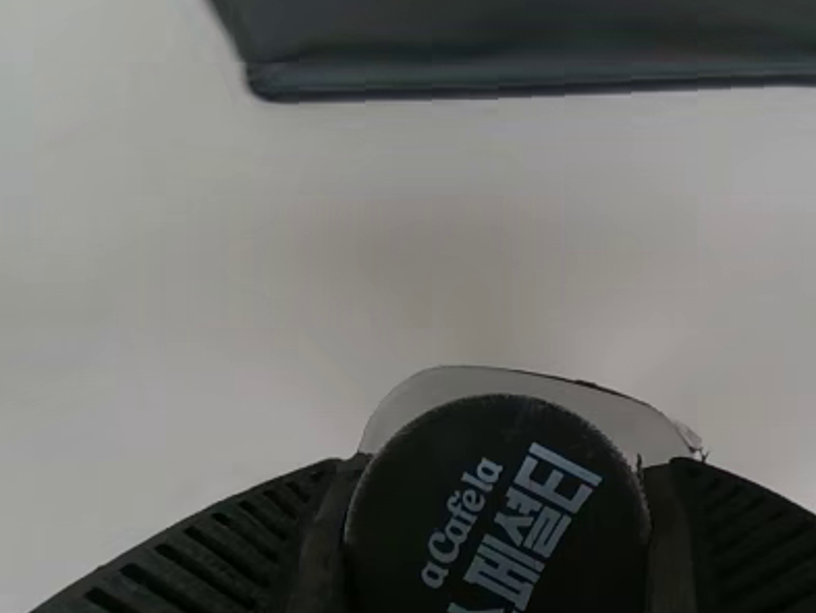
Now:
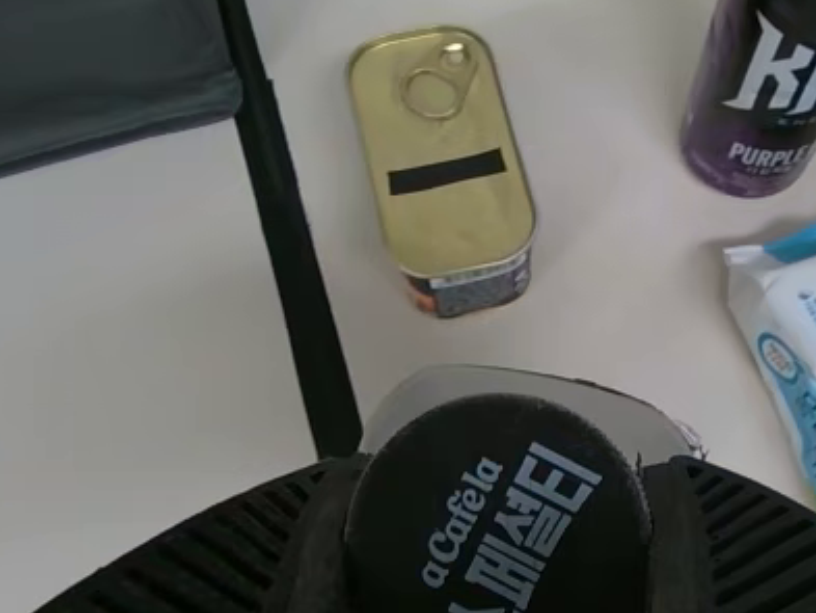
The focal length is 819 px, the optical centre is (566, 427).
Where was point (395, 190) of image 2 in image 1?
out of view
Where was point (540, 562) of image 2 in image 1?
moved
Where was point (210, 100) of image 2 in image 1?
out of view
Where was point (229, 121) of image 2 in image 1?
out of view
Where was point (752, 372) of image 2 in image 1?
out of view
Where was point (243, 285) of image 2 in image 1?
out of view
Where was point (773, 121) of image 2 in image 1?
out of view
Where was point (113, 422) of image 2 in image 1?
[718, 334]
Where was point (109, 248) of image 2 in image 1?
[735, 178]
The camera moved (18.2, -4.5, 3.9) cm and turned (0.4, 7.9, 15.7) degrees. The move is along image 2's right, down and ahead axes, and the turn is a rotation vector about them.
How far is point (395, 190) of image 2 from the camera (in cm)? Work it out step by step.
In image 1: out of view, so can't triangulate
Depth by eye ~ 29.4 cm
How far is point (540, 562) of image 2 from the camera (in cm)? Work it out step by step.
In image 1: it moved, so can't triangulate
Depth by eye ~ 9.7 cm
